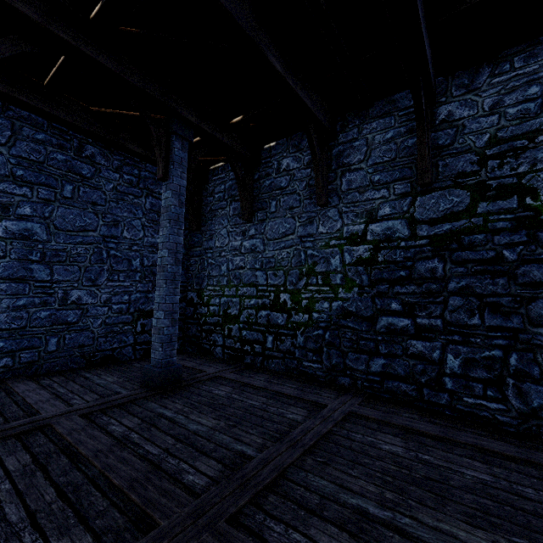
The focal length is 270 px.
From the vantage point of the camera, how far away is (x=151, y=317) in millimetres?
7980

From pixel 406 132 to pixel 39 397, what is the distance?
814cm

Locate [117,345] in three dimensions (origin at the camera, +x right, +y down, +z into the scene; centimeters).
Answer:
(-408, 197, 719)

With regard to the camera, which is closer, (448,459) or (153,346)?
(448,459)

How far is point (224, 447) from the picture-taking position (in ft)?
10.6

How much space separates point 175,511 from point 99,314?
5951 millimetres

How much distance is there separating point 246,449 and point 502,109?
21.1 feet

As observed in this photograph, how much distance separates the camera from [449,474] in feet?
9.17

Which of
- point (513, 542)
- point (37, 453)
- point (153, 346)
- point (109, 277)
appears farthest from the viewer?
point (109, 277)

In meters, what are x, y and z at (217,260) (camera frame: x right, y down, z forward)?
(-1.64, -0.32, 8.29)

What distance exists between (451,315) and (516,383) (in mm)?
1166

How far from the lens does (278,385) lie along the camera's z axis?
5418 mm

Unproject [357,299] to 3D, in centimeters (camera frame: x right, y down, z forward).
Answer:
(178, 59, 562)

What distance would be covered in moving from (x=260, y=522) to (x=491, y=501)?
2089mm

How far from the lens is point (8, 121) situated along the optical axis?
5656 millimetres

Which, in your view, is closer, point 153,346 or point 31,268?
point 153,346

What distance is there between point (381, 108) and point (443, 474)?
20.6 ft

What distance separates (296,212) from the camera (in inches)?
265

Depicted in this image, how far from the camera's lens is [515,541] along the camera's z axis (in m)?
2.04

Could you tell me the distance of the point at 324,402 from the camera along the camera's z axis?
458cm

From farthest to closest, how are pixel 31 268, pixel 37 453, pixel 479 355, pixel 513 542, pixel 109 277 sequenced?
pixel 109 277, pixel 31 268, pixel 479 355, pixel 37 453, pixel 513 542

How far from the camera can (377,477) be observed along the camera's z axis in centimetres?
273

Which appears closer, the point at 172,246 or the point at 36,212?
the point at 172,246
